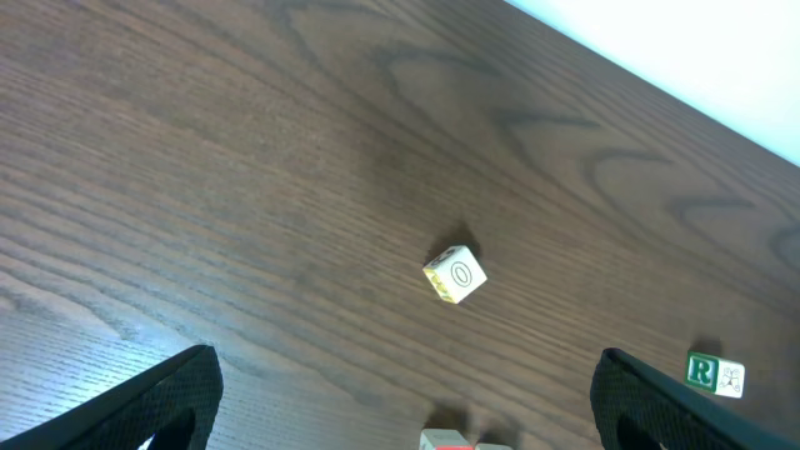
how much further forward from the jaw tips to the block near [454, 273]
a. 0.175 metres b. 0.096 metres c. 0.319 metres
a
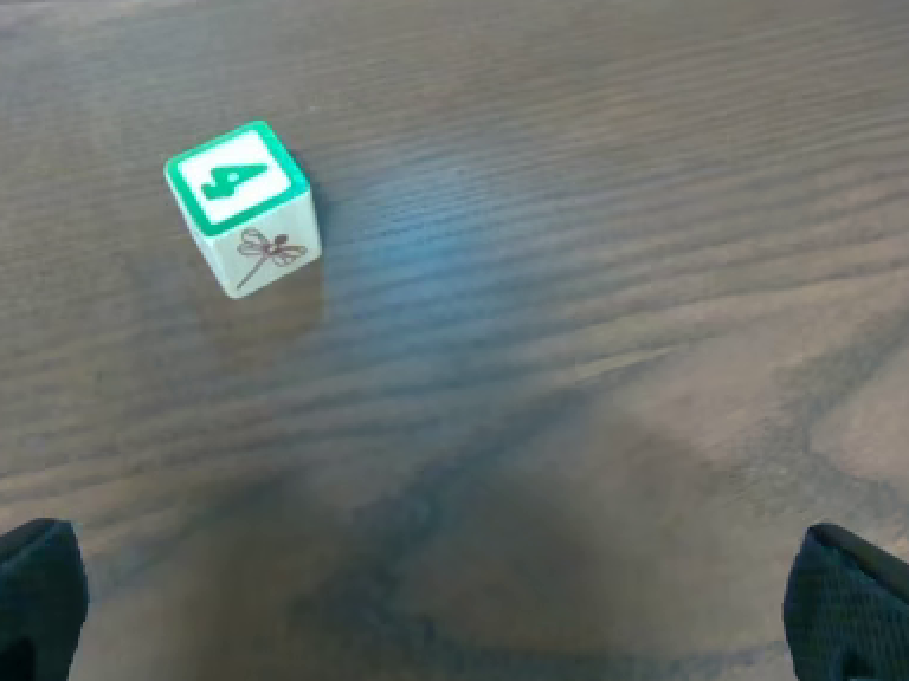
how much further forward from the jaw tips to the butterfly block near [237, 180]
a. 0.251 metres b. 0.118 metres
b
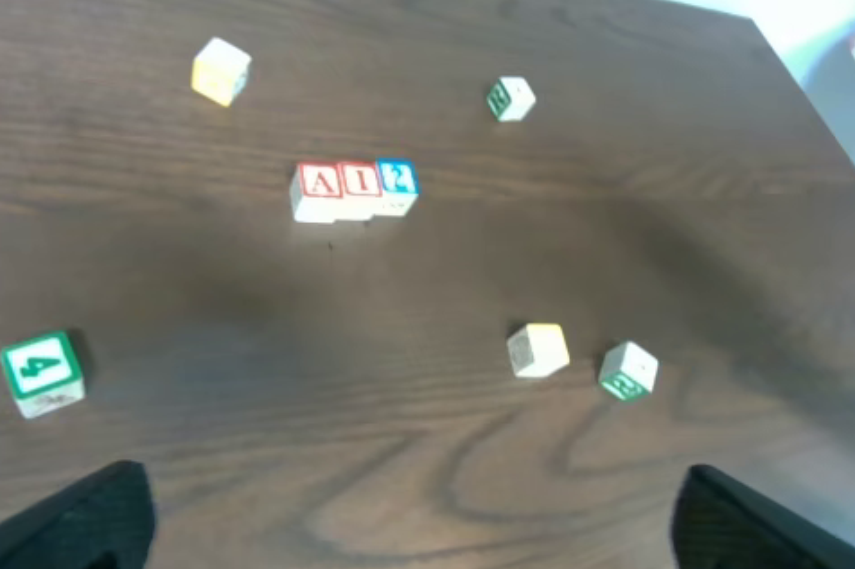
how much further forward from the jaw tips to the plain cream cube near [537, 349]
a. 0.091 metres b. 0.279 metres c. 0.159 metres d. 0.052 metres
b
